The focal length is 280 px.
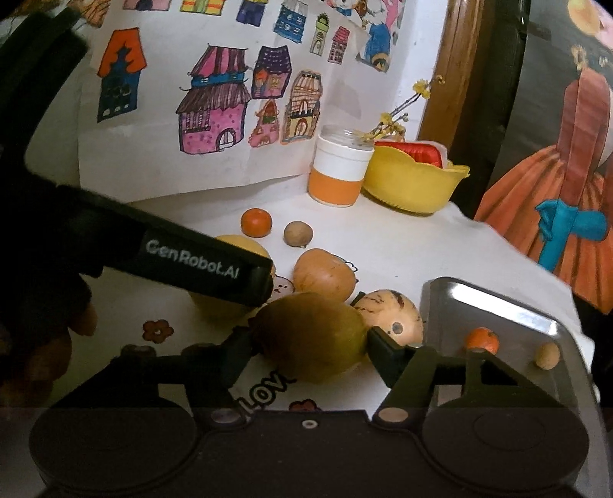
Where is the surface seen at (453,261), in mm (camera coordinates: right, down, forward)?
(194, -5, 352)

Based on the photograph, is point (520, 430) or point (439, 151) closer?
point (520, 430)

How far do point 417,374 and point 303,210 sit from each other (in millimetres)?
322

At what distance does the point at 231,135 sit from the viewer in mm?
269

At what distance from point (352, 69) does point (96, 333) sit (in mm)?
469

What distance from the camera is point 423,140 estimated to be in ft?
1.767

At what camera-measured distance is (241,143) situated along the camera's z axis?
11.08 inches

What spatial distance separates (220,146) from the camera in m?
0.267

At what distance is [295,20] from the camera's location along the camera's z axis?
0.240 meters

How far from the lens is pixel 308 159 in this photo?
16.11 inches

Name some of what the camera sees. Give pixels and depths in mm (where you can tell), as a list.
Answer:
- beige ball [547,354]: 186 mm
- pale striped fruit [395,318]: 170 mm
- yellow fruit [238,244]
- orange-brown fruit [324,274]: 206 mm
- green-brown pear-shaped fruit [312,339]: 123 mm
- metal tray [498,303]: 260 mm

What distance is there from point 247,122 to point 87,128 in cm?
16.5

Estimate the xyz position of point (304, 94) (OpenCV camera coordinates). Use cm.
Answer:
(-0.6, -21.9, 32.5)

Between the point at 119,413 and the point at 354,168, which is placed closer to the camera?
the point at 119,413

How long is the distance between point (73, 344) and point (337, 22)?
0.459 meters

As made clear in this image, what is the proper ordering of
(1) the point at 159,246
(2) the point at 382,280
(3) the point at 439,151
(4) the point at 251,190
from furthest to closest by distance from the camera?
(3) the point at 439,151
(4) the point at 251,190
(2) the point at 382,280
(1) the point at 159,246

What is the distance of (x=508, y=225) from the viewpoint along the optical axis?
2.189 ft

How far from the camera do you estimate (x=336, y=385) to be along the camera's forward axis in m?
0.166
